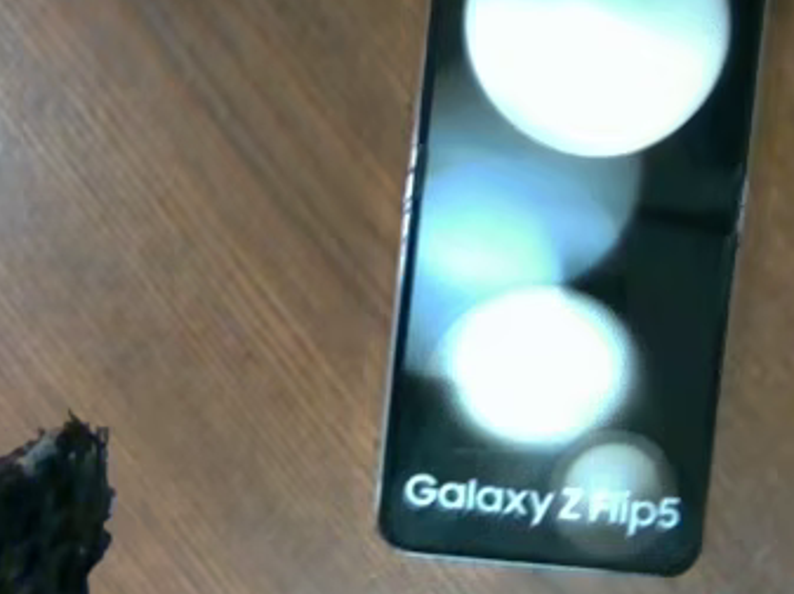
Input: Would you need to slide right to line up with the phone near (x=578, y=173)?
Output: Yes.
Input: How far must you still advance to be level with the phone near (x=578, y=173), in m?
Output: 0.080
